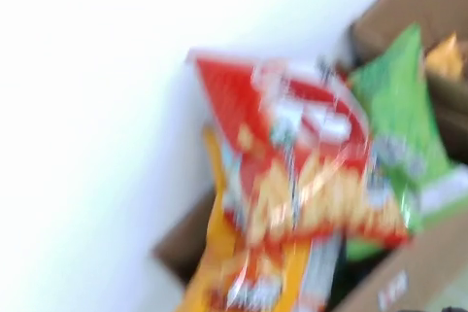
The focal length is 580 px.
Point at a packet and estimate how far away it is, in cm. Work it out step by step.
Pixel: (291, 123)
Edges: (226, 165), (368, 132)
Size in pixels = sqrt((368 - 226)^2 + (165 - 132)^2) = 146 px
Actual size: about 12.0 cm
Depth = focal length * actual size / size in pixels = 580 * 12.0 / 146 = 47.7 cm
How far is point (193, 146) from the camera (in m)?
0.609
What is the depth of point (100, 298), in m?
0.672
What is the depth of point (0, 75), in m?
0.451
